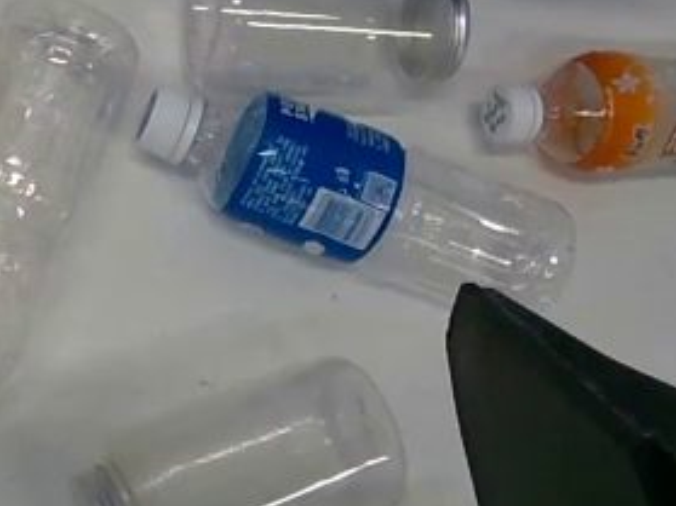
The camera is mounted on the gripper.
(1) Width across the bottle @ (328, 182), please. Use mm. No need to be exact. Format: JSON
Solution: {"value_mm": 60}
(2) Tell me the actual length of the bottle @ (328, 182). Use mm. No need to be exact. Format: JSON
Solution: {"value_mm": 209}
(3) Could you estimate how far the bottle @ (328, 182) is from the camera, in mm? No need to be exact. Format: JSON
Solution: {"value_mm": 407}
